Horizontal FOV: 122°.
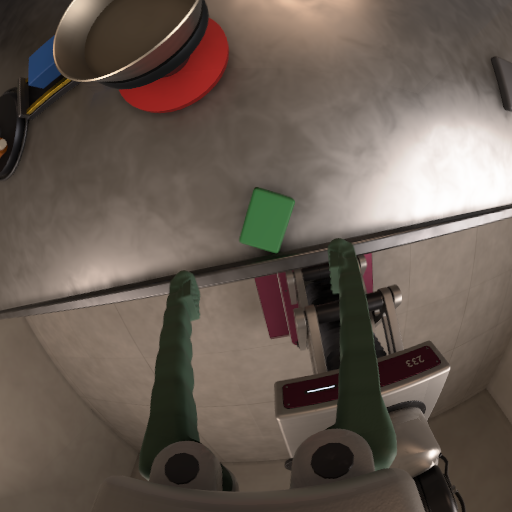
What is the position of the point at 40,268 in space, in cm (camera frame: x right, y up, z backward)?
(-46.9, -2.7, -37.3)

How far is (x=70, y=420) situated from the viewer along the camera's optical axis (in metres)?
1.53

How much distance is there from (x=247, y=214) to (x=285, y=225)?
0.05m

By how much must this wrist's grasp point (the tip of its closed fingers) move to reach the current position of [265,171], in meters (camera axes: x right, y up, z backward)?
(0.009, 0.124, -0.136)

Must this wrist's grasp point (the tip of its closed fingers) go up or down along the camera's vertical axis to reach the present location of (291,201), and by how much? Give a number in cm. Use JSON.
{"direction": "up", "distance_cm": 7.8}

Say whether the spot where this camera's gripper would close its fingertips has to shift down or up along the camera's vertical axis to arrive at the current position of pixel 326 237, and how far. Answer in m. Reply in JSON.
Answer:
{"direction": "up", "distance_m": 0.037}

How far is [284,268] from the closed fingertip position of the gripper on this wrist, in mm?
161

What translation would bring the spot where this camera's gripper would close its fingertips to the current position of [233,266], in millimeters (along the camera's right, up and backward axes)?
(-36, -5, -162)

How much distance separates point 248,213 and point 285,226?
0.164 feet

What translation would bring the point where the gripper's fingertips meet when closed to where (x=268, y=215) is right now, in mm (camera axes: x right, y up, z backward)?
(12, 61, -125)

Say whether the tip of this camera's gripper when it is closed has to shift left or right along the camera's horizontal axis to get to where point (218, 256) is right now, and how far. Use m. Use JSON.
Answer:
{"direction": "left", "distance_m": 0.060}

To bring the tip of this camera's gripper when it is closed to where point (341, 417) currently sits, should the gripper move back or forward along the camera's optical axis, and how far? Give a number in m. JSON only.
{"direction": "back", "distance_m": 0.124}

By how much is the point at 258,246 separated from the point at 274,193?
7.2 cm

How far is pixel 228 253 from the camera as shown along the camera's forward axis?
0.35m

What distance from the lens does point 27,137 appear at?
27.5cm

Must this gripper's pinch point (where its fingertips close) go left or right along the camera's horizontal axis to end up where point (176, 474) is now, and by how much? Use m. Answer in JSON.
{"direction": "left", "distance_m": 0.023}

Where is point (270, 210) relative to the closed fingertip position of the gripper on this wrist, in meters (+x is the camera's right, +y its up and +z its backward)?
(0.014, 0.067, -0.122)

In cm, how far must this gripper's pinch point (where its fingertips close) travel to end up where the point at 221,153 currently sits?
20.2

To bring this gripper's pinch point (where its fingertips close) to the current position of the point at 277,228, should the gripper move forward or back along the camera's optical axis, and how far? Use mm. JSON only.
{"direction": "forward", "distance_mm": 130}

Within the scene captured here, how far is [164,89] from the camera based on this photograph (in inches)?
9.85
